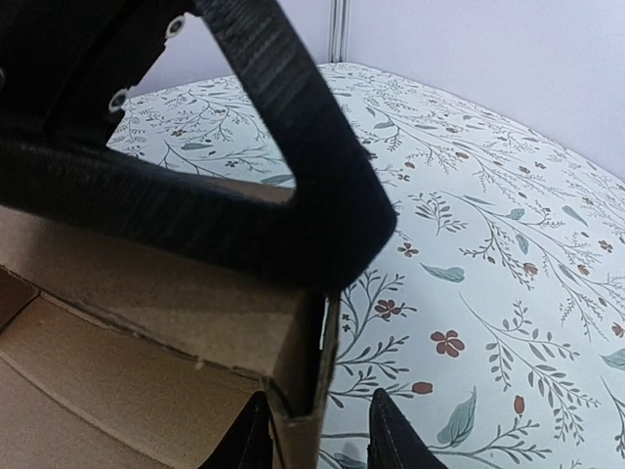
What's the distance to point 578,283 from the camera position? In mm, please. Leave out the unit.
178
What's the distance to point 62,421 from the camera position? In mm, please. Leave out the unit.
100
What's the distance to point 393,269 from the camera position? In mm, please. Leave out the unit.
188
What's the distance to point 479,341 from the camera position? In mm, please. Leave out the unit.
148
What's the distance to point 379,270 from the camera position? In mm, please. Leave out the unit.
187
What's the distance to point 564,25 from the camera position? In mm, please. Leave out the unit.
316
